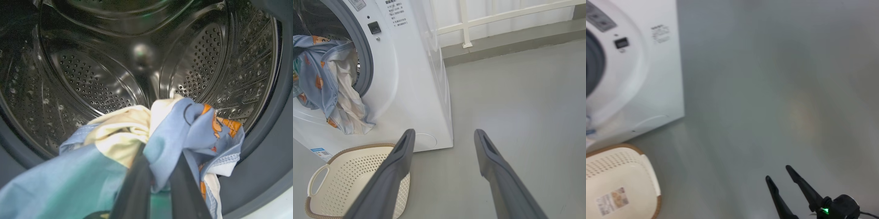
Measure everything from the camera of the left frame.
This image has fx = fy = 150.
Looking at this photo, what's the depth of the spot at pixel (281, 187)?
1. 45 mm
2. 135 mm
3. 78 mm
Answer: 2. 135 mm
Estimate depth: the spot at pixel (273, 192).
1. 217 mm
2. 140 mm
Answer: 2. 140 mm
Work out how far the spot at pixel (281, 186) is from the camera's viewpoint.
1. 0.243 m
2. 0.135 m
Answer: 2. 0.135 m
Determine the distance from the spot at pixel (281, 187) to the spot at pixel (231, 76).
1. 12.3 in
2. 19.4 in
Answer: 1. 12.3 in
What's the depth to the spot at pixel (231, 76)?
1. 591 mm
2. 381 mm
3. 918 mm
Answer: 2. 381 mm
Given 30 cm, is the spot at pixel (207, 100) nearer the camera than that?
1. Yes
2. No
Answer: 2. No
